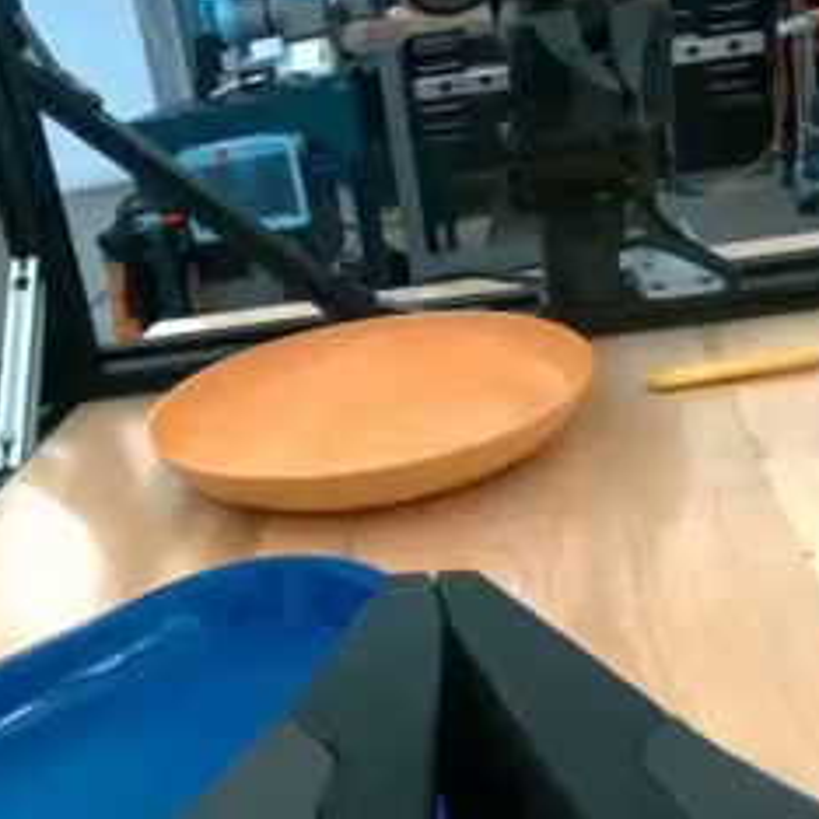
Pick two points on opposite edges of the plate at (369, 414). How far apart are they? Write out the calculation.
Actual size ~ 23.1 cm
Opposite edges: (158, 452), (592, 373)
Size in the image = sqrt((592 - 158)**2 + (452 - 373)**2) = 441 px
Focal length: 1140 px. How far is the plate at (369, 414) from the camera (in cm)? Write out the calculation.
Depth = focal length * actual size / size in the image = 1140 * 23.1 / 441 = 59.7 cm
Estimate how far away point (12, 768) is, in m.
0.396
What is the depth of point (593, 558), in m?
0.456
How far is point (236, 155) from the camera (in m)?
2.467
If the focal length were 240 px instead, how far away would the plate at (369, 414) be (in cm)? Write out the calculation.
Depth = focal length * actual size / size in the image = 240 * 23.1 / 441 = 12.6 cm
